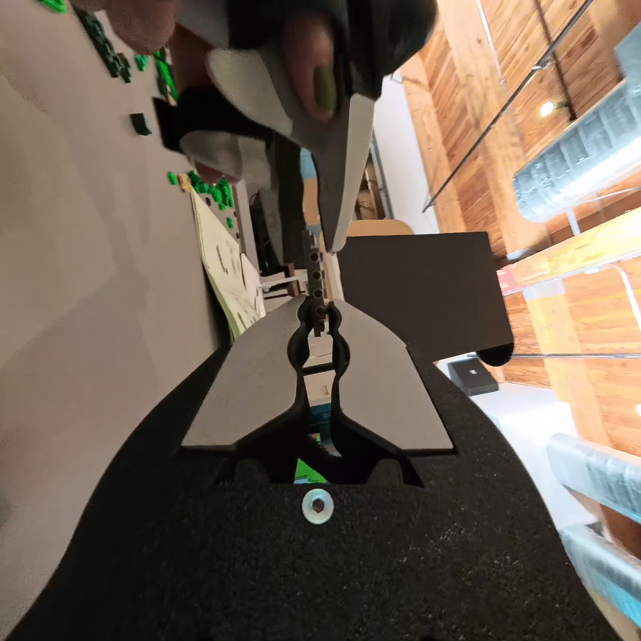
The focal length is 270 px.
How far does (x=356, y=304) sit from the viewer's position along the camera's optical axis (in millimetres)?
530

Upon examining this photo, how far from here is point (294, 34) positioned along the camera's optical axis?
3.52 inches

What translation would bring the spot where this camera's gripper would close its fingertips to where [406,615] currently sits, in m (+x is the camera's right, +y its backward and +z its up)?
(0.012, 0.105, -0.051)

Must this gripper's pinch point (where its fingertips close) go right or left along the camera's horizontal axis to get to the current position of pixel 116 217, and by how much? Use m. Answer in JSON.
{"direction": "left", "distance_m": 0.114}

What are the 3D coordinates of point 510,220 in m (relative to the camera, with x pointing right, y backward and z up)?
(2.046, -2.894, 1.076)

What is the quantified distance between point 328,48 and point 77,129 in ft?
0.422

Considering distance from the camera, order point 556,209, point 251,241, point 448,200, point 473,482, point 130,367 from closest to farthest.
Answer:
1. point 473,482
2. point 130,367
3. point 251,241
4. point 556,209
5. point 448,200

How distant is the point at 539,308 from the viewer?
277.6 centimetres

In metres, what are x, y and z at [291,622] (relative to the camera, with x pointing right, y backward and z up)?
(-0.004, -0.038, -0.042)

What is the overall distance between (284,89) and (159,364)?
0.156 meters

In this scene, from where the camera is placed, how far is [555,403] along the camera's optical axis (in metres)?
2.706

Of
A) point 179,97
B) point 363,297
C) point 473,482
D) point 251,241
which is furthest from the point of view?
point 251,241

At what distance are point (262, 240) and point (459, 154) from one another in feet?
11.505

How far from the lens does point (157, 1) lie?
3.55 inches

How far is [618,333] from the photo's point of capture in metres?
2.375

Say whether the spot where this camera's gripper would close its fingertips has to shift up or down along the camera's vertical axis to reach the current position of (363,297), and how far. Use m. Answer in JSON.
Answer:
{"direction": "up", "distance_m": 0.037}

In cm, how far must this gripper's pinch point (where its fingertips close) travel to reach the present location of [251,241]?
55.4

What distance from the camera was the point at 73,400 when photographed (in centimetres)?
10.4

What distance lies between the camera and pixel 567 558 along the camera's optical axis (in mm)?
47

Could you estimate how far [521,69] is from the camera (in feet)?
9.233

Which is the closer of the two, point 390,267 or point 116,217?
point 116,217

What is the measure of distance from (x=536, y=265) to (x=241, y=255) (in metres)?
2.876

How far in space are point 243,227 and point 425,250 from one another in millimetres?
406

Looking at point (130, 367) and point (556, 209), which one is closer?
point (130, 367)

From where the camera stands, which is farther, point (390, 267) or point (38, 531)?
point (390, 267)

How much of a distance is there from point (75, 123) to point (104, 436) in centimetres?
14.9

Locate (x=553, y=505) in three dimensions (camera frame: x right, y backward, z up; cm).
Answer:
(218.0, -252.1, -173.5)
